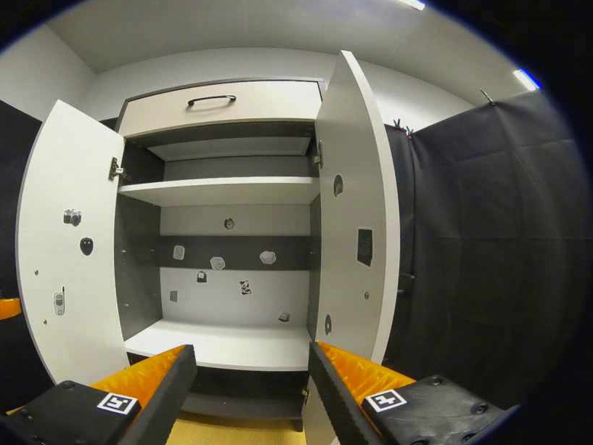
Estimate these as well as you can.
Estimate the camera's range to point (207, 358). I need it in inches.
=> around 14.5 in
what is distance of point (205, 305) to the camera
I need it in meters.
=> around 0.591 m
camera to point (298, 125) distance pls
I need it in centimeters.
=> around 43.1 cm
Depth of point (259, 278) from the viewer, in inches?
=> around 24.7 in
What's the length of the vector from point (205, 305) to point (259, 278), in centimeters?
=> around 18.3 cm
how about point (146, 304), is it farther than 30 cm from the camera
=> yes
